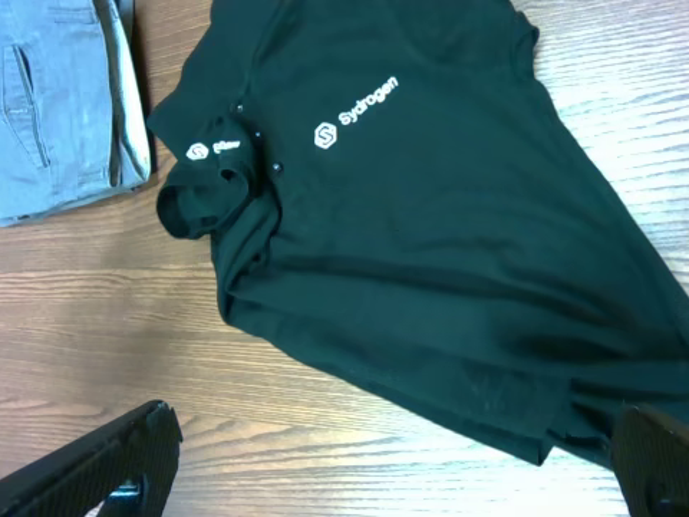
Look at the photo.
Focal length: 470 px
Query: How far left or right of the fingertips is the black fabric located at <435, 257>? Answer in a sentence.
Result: The left/right displacement of the black fabric located at <435, 257> relative to the tool tip is 3.3 cm to the right.
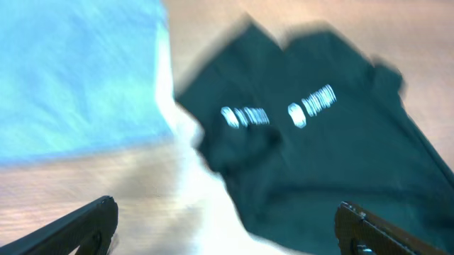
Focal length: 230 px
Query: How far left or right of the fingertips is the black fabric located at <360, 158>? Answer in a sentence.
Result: The left/right displacement of the black fabric located at <360, 158> relative to the tool tip is 23.0 cm to the right.
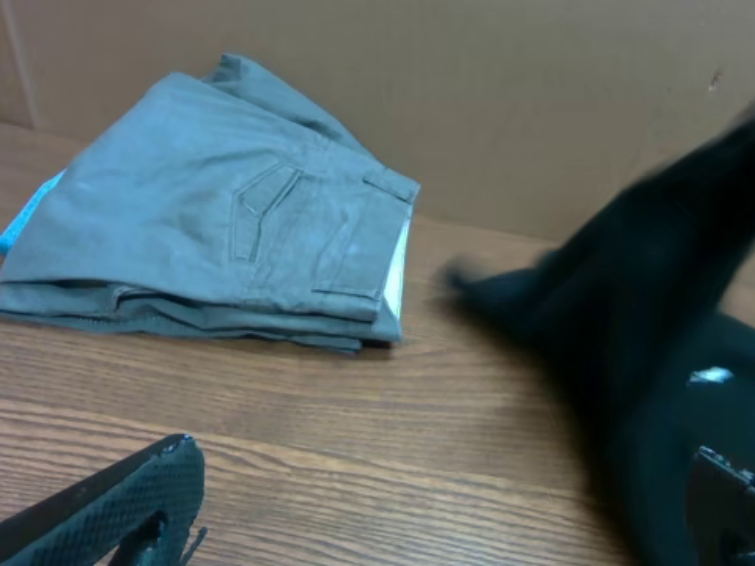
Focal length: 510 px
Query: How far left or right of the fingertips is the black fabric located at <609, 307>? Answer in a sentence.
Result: The left/right displacement of the black fabric located at <609, 307> relative to the tool tip is 10.2 cm to the right.
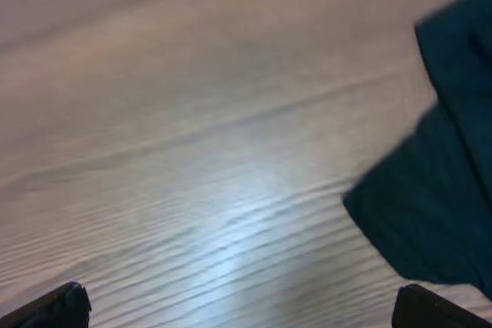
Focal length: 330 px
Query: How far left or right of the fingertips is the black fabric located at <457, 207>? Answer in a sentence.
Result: The left/right displacement of the black fabric located at <457, 207> relative to the tool tip is 18.1 cm to the right.
